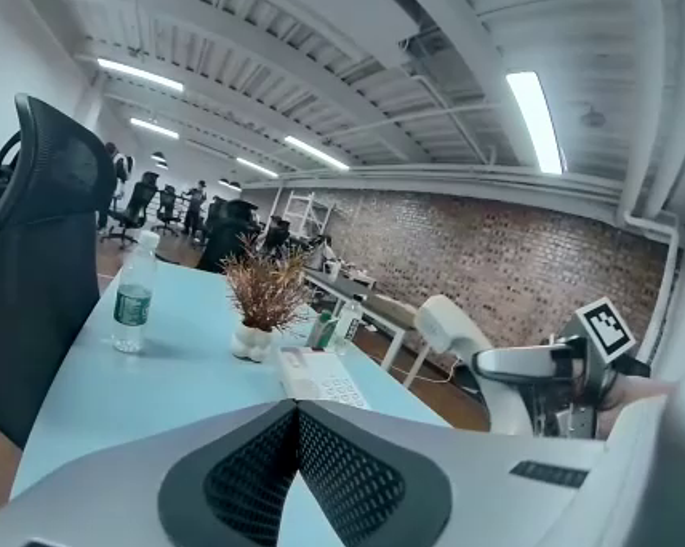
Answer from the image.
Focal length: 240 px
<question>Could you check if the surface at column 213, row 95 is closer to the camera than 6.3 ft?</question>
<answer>No</answer>
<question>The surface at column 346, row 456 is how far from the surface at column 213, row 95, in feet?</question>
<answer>14.9 ft</answer>
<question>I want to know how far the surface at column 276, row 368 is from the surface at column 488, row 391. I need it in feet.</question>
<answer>1.4 ft</answer>
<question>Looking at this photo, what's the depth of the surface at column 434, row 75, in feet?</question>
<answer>6.7 ft</answer>
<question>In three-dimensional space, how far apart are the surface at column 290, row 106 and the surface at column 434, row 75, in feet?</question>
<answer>7.9 ft</answer>
